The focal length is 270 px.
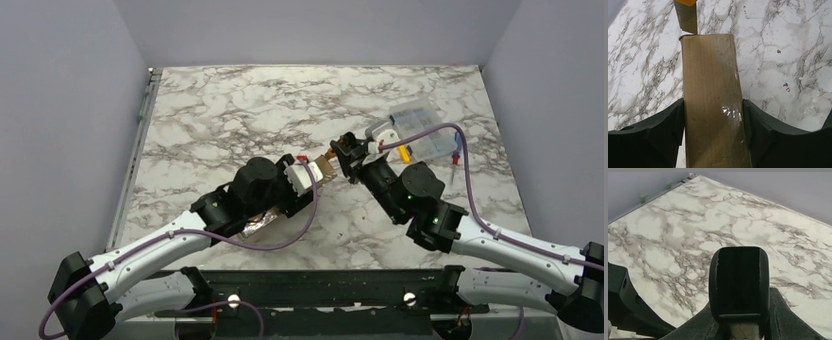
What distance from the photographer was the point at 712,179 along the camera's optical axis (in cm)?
90.6

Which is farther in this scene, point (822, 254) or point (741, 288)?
point (822, 254)

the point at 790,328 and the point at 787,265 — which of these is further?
the point at 787,265

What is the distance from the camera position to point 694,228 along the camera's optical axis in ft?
2.30

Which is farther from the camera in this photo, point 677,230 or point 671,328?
point 677,230

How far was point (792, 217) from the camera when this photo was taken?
0.72 m

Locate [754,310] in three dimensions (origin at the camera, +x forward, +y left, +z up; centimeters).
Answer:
(8.3, -1.1, -1.7)

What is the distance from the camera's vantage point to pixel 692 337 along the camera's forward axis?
83mm

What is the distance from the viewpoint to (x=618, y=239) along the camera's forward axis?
26.96 inches

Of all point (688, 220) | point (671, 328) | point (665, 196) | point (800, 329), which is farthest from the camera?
point (665, 196)

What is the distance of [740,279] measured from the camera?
8.4cm

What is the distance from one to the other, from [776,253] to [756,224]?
4.70 inches

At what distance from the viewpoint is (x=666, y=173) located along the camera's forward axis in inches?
34.84

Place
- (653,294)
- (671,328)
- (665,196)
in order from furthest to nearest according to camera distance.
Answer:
(665,196), (653,294), (671,328)

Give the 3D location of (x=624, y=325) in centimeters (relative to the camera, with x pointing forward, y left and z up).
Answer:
(24.8, 8.3, -6.1)

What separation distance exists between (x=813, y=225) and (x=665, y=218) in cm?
39.8

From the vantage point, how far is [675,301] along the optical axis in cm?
54.1

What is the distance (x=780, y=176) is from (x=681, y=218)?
0.959ft

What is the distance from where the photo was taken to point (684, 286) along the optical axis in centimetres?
56.6

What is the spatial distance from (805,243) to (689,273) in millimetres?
289

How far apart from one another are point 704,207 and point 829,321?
466 mm

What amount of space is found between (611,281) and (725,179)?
72.7 cm

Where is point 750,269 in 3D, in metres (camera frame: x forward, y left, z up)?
(0.083, -0.010, -0.004)
